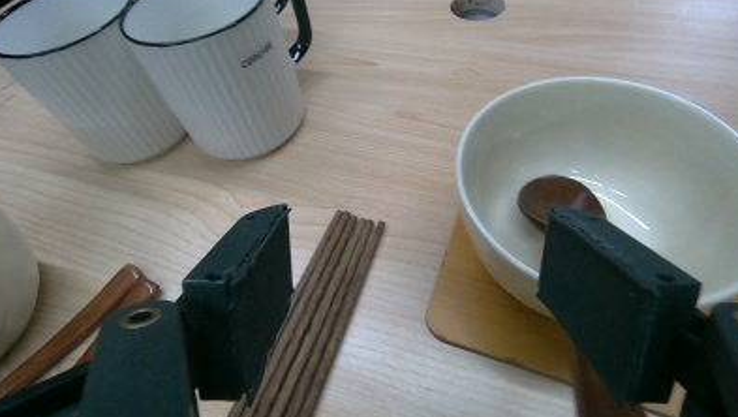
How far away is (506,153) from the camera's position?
0.211 meters

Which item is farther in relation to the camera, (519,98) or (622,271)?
(519,98)

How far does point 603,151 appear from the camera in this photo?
211 mm

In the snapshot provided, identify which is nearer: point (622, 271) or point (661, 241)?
point (622, 271)

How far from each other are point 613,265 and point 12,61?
0.300 metres

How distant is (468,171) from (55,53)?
23.1 cm

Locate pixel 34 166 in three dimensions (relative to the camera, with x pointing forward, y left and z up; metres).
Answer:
(0.318, 0.257, 0.033)

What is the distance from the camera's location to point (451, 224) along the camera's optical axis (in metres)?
0.238

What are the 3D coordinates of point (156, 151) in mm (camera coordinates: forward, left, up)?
(299, 154, 42)

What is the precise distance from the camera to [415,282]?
8.69 inches

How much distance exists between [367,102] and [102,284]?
0.213m

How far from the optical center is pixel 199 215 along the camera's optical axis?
26.8 centimetres

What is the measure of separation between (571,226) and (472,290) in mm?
129

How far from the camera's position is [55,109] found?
260 millimetres

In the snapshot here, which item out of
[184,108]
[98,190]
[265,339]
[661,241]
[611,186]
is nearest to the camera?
[265,339]

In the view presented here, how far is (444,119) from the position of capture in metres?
0.290

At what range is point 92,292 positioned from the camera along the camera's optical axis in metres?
0.244
